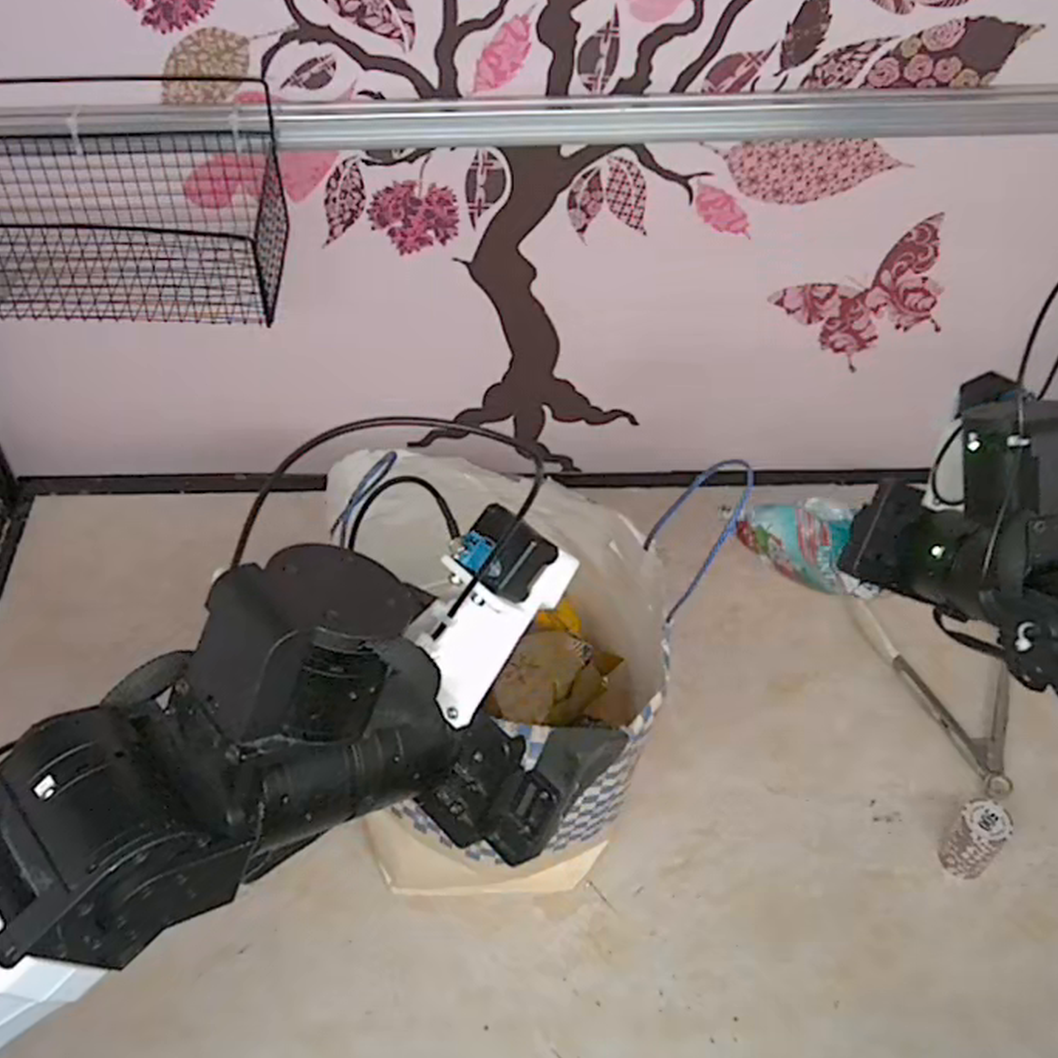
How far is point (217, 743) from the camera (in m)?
0.41
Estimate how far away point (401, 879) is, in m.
0.95
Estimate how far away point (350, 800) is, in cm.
46.2
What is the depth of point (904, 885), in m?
0.95
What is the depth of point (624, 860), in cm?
97.1
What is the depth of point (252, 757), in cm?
40.1
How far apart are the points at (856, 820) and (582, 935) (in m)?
0.27
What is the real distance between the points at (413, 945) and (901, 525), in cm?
51.4
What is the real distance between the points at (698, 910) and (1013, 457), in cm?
49.6
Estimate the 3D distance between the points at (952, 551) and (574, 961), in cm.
45.7
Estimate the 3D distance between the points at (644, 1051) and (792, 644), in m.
0.42
